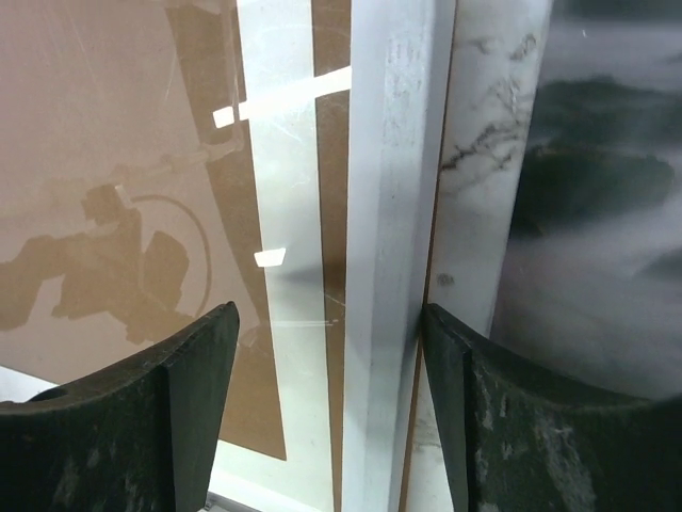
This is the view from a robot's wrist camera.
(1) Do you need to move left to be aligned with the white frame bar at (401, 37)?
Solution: nope
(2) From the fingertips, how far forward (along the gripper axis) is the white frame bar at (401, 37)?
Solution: About 4 cm, forward only.
